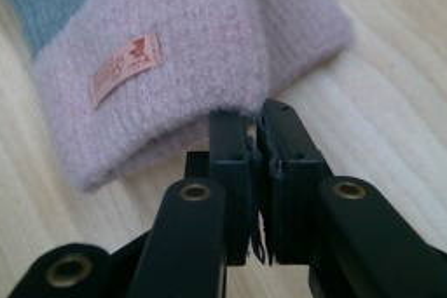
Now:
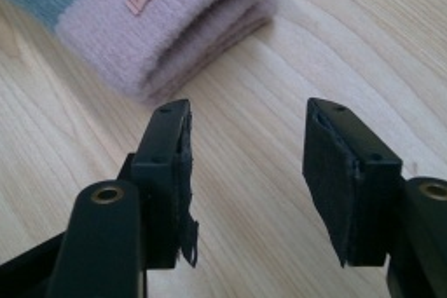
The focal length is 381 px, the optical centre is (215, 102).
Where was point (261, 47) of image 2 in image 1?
[328, 85]
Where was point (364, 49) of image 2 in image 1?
[439, 103]
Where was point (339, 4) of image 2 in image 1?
[419, 48]
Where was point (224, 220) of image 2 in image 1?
[272, 270]
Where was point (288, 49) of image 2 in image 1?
[359, 91]
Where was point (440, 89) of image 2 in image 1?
out of view
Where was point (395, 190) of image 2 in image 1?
on the gripper
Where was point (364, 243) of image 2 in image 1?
on the gripper
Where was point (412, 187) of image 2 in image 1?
on the gripper
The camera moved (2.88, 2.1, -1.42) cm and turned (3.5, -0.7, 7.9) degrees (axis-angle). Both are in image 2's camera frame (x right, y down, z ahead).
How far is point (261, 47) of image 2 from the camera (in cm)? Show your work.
In image 1: (328, 85)
Lens distortion: small
Without the rotation = (328, 85) rotated by (-3.5, 0.7, -7.9) degrees = (331, 92)
Parallax in x = 331 - 261 = 70 px
Pixels from centre = 331 - 215 = 116 px
Depth = (focal length * move right - pixels from centre * move ahead) / parallax = (381 * 2.88 - 116 * (-1.42)) / 70 = (1097.28 - (-164.72)) / 70 = 1262 / 70 = 18.0 cm
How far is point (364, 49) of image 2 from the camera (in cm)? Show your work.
In image 1: (439, 103)
Lens distortion: small
Without the rotation = (439, 103) rotated by (-3.5, 0.7, -7.9) degrees = (445, 95)
Parallax in x = 445 - 364 = 81 px
Pixels from centre = 445 - 215 = 230 px
Depth = (focal length * move right - pixels from centre * move ahead) / parallax = (381 * 2.88 - 230 * (-1.42)) / 81 = (1097.28 - (-326.6)) / 81 = 1423.88 / 81 = 17.6 cm
